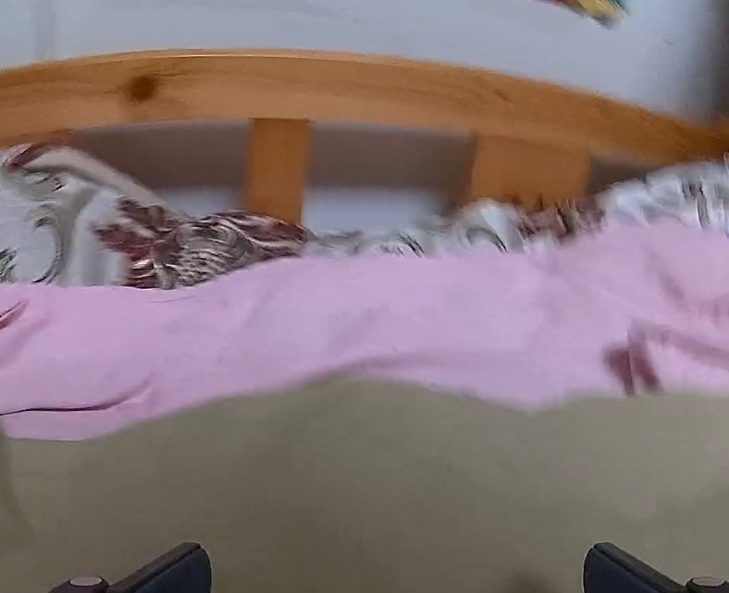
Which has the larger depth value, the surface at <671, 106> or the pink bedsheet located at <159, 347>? surface at <671, 106>
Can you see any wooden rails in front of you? Yes, there is a wooden frame with a curved top rail and upright slats.
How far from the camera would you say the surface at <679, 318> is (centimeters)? 37.3
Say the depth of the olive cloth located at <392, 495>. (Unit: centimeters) 21.1
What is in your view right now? I see a slightly blurry view of pink fabric lying between an olive-brown surface and a patterned white and dark red fabric, with a wooden frame and a pale wall behind, and my gripper tips at the bottom.
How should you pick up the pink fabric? I should pinch a loose fold or edge of it gently and lift slowly so it doesn't snag or drag the other fabric along.
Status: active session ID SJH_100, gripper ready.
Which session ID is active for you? The active session ID is SJH_100.
